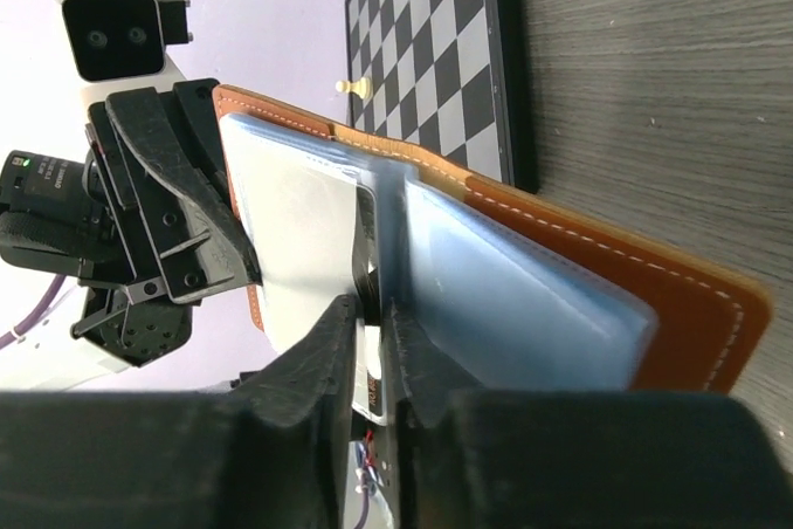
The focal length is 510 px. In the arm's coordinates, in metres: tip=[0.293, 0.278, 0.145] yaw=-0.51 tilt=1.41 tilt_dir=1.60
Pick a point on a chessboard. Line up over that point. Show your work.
Chessboard: at (433, 16)
Where the gripper would land: (700, 309)
Error right in the picture ≈ -0.164 m
Error up in the picture ≈ 0.207 m
Picture right, in the arm's axes = (cos(yaw), sin(yaw)) = (cos(-0.51), sin(-0.51)) = (0.873, -0.488)
Picture up, in the arm's axes = (-sin(yaw), cos(yaw)) = (0.488, 0.873)
Move = error right · picture right + error up · picture up = -0.164 · (0.873, -0.488) + 0.207 · (0.488, 0.873) = (-0.042, 0.261) m
Target = tip + move = (0.293, 0.278) + (-0.042, 0.261) = (0.251, 0.539) m
Distance to move = √((-0.042)² + 0.261²) = 0.264 m
Lined up before the move (within 0.02 m)? 0.264 ≥ 0.02, so no
